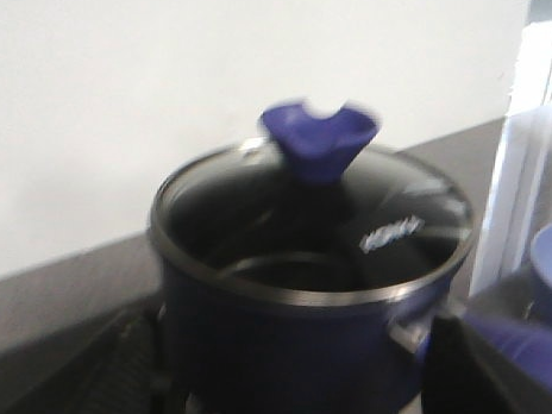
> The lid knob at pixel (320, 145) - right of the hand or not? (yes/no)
Yes
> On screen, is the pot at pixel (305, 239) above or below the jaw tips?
Above
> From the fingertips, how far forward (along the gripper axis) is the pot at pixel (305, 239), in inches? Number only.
5.6
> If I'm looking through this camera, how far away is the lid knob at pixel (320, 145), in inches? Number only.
11.5
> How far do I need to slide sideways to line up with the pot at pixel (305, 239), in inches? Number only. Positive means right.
+0.3
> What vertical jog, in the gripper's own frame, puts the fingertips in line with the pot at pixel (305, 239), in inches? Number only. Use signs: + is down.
+1.7
